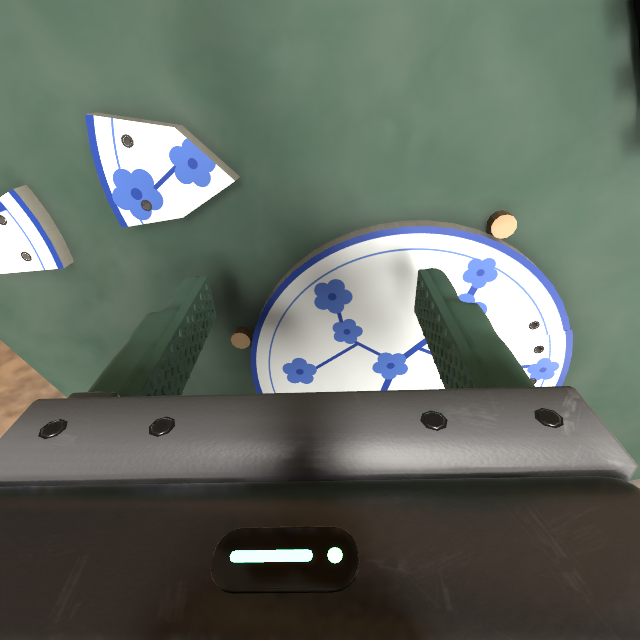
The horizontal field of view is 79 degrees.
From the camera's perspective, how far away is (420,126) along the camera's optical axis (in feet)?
0.56

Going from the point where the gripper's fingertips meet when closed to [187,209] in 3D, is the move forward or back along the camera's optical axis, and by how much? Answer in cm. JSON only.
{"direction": "forward", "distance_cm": 2.6}

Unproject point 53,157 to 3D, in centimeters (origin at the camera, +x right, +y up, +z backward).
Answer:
(-13.1, 8.0, -18.9)

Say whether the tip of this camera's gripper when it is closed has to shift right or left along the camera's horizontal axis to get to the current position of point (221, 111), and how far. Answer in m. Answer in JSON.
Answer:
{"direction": "left", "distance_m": 0.042}

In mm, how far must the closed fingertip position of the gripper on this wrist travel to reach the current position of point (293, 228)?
53

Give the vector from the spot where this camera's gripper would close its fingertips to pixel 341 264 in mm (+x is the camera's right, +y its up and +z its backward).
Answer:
(14, 17, -36)

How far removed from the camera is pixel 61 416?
0.07 m

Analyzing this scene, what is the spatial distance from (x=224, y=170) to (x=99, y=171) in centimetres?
6.0

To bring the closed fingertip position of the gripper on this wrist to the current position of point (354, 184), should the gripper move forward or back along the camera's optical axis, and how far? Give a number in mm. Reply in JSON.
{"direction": "forward", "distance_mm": 23}

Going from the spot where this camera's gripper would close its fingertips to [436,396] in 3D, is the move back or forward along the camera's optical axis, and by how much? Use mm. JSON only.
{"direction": "back", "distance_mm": 88}

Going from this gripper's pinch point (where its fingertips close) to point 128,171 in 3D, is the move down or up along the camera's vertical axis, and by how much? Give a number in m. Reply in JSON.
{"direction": "up", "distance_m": 0.059}

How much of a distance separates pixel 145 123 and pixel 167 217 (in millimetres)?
42

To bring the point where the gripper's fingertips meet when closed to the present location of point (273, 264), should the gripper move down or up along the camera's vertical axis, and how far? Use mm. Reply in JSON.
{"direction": "up", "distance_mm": 19}

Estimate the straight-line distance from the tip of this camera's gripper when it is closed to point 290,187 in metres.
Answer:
0.06

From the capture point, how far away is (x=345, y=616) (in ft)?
0.15

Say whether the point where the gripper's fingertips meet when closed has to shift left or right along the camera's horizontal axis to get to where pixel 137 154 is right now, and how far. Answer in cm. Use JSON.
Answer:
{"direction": "left", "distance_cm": 8.1}

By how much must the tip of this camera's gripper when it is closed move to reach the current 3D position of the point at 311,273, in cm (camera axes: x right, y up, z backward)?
(-0.2, 1.3, -4.0)

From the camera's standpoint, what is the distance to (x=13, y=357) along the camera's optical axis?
0.28 metres

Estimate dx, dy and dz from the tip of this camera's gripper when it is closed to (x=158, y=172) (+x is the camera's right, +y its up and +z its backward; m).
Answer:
(-0.073, 0.058, -0.017)

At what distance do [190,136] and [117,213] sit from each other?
0.06 metres
